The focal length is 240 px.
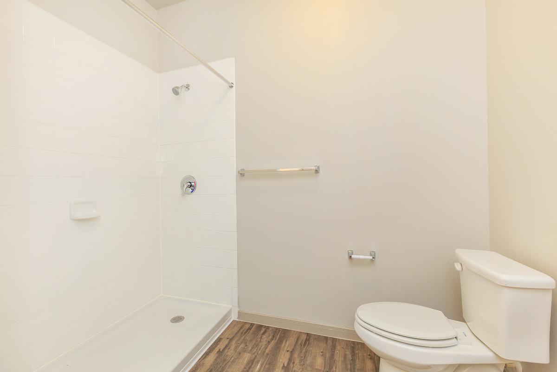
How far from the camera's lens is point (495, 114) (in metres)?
1.31

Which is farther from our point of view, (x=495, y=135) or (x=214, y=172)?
(x=214, y=172)

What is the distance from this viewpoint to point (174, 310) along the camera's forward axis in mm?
1923

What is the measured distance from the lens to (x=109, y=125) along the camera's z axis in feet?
5.53

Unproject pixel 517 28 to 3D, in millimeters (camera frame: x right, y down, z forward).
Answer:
(1157, -764, 1146)

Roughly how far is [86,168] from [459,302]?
2.49 m

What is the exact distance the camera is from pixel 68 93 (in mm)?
1436

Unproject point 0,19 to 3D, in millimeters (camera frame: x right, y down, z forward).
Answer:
(-1349, -806, 1147)

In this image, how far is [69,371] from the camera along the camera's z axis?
1296 mm

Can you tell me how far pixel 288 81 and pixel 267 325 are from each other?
6.04 ft

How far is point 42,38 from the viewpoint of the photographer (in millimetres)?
1308

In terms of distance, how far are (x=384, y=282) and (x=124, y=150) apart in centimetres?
209

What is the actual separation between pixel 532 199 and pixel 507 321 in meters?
0.55

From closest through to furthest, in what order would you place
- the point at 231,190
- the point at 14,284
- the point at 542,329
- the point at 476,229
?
the point at 542,329 → the point at 14,284 → the point at 476,229 → the point at 231,190

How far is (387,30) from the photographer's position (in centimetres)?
152

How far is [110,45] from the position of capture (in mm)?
1699

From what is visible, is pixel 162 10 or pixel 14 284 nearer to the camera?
pixel 14 284

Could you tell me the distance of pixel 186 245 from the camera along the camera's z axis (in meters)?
2.04

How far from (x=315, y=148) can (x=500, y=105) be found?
1.02 m

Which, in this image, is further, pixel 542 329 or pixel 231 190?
pixel 231 190

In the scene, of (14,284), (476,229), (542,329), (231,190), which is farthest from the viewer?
(231,190)

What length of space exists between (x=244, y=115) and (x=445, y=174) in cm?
143

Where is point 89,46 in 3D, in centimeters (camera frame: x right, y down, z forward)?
(-124, -92, 156)
